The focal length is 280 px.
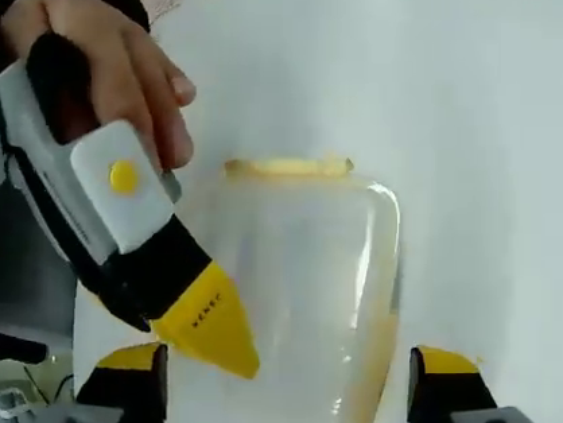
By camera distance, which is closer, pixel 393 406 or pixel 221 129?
pixel 393 406

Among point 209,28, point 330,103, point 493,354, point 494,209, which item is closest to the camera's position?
point 493,354

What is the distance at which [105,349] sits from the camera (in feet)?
0.806

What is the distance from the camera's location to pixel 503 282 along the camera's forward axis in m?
0.138

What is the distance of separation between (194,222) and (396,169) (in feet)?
0.561

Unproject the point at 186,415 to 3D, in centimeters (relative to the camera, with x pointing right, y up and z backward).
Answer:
(-8.4, -17.9, -19.2)

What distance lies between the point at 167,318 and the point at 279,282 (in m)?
0.124

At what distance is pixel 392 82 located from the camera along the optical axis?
20.5cm

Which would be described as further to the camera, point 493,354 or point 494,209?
point 494,209

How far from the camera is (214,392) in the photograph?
19.0cm

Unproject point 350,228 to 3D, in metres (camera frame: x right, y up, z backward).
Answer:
(0.047, -0.012, -0.189)

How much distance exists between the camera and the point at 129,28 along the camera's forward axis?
0.077 meters

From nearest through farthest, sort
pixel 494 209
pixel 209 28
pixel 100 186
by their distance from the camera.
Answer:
pixel 100 186 < pixel 494 209 < pixel 209 28

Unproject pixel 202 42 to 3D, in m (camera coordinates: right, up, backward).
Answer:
(-0.109, 0.232, -0.330)

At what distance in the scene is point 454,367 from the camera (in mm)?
75

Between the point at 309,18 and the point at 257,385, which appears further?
the point at 309,18

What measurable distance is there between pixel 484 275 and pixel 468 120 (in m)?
0.115

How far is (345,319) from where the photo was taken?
173mm

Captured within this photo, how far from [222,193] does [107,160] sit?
0.574 ft

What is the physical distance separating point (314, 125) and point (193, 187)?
0.400 feet

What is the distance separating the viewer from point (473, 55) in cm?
18.3

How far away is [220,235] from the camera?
227 millimetres

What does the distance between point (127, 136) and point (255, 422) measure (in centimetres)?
21.0
